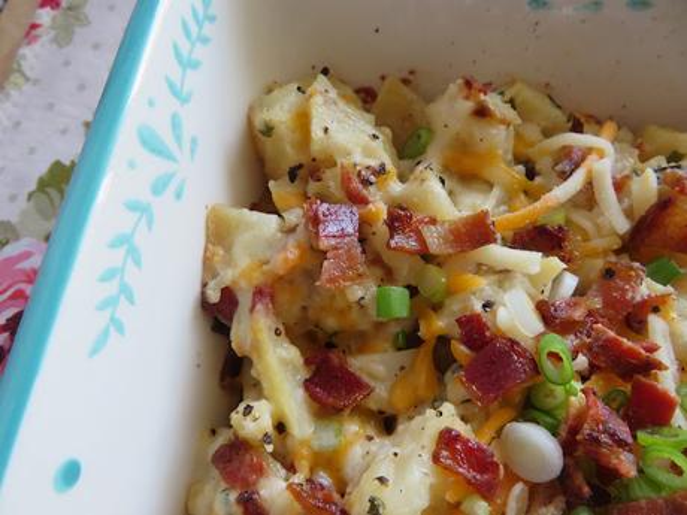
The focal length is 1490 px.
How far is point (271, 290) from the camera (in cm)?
38.1
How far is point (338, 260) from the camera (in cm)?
37.9
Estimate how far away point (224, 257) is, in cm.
39.1
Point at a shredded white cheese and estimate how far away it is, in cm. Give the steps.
Pixel: (608, 196)
Opposite edges: (596, 161), (622, 233)
Size in the image = sqrt((622 - 596)**2 + (233 - 161)**2) = 77 px
True size ~ 2.1 cm
Depth = focal length * true size / size in the image = 1490 * 2.1 / 77 = 40.6 cm
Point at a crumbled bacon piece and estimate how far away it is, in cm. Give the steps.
Pixel: (605, 438)
Opposite edges: (583, 388), (626, 476)
Size in the image = sqrt((626 - 583)**2 + (476 - 388)**2) = 98 px
True size ~ 2.4 cm
Depth = focal length * true size / size in the image = 1490 * 2.4 / 98 = 36.5 cm
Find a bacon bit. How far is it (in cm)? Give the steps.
Pixel: (617, 354)
Opposite edges: (586, 341), (665, 369)
Size in the image = sqrt((665 - 586)**2 + (369 - 341)**2) = 84 px
True size ~ 2.1 cm
Depth = focal length * true size / size in the image = 1490 * 2.1 / 84 = 37.2 cm
